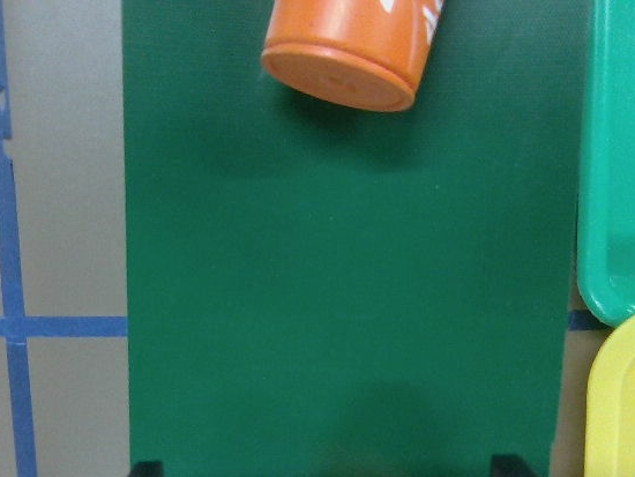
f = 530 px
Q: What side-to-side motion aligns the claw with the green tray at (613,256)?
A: 0.139 m to the right or so.
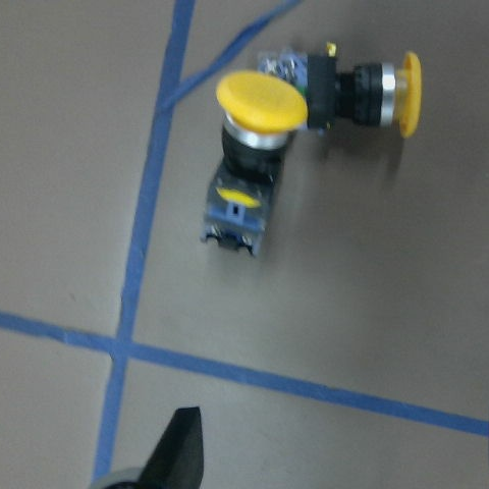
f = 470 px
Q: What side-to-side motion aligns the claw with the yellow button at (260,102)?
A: 0.033 m to the left or so.
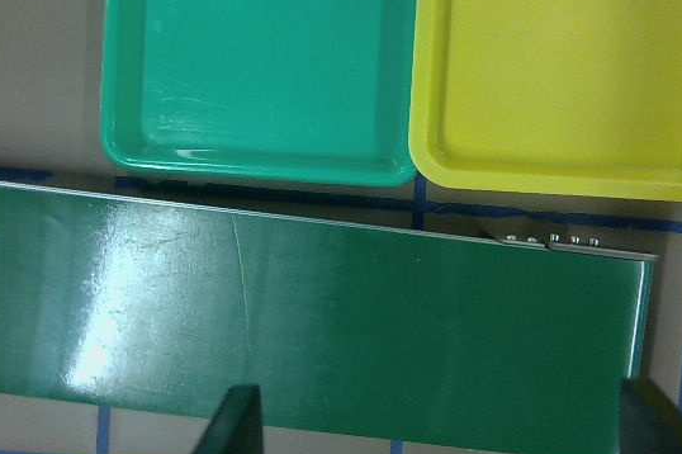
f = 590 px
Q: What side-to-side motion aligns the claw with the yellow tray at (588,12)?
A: 0.147 m to the right or so.
